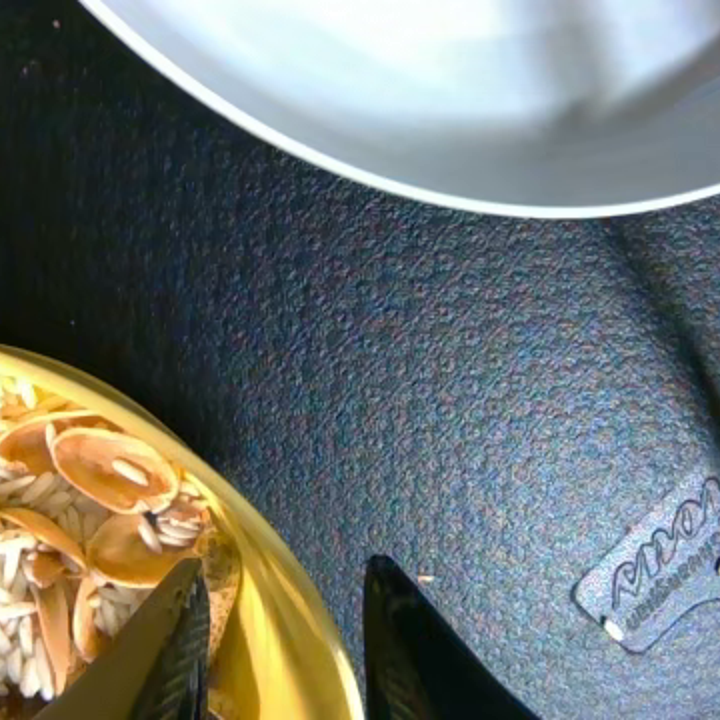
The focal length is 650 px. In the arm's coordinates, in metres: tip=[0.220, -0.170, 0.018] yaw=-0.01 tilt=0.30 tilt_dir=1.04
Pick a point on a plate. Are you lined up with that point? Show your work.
Plate: at (555, 109)
Where the gripper would land: (284, 590)
Error right in the picture ≈ 0.049 m
Error up in the picture ≈ 0.073 m
Picture right, in the arm's axes = (cos(yaw), sin(yaw)) = (cos(-0.01), sin(-0.01)) = (1.000, -0.010)
Picture up, in the arm's axes = (-sin(yaw), cos(yaw)) = (0.010, 1.000)
Move = error right · picture right + error up · picture up = 0.049 · (1.000, -0.010) + 0.073 · (0.010, 1.000) = (0.050, 0.073) m
Target = tip + move = (0.220, -0.170) + (0.050, 0.073) = (0.270, -0.097) m
Distance to move = √(0.050² + 0.073²) = 0.088 m
Lined up (within 0.02 m)? 0.088 ≥ 0.02, so no
